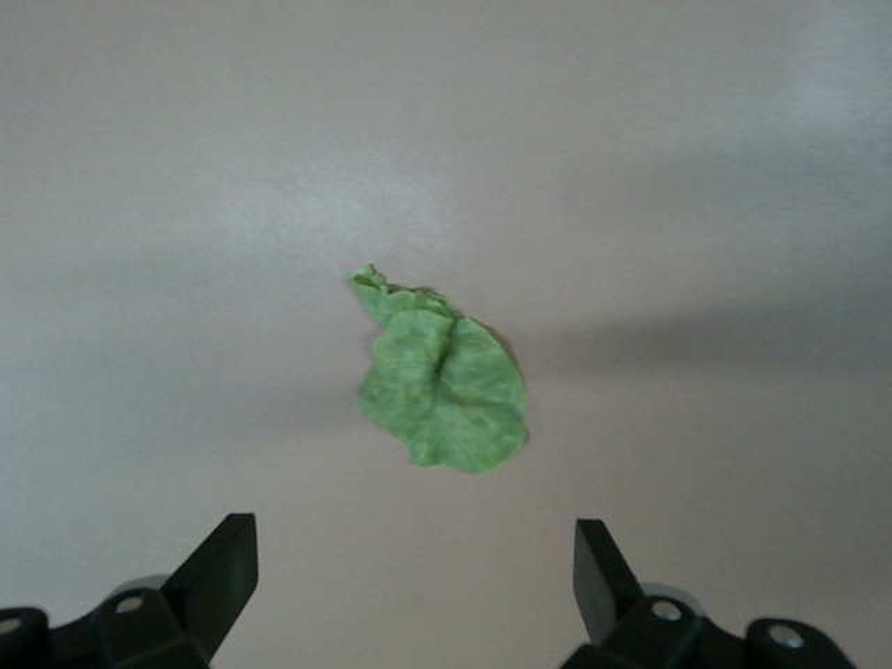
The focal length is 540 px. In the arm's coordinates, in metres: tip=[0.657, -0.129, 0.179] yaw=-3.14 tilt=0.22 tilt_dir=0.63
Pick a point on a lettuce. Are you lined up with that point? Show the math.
Lettuce: pixel (442, 386)
Going straight down, the gripper lands at: (484, 380)
Gap right in the picture ≈ -0.026 m
Gap up in the picture ≈ -0.005 m
Picture right, in the arm's axes = (cos(yaw), sin(yaw)) = (cos(-3.14), sin(-3.14)) = (-1.000, -0.002)
Picture up, in the arm's axes = (-sin(yaw), cos(yaw)) = (0.002, -1.000)
Move = gap right * picture right + gap up * picture up = -0.026 * (-1.000, -0.002) + (-0.005) * (0.002, -1.000) = (0.026, 0.005) m
Target = tip + move = (0.657, -0.129) + (0.026, 0.005) = (0.683, -0.124) m
Length of the move = sqrt(0.026^2 + 0.005^2) = 0.026 m
Lined up (within 0.02 m)? 0.026 >= 0.02, so no
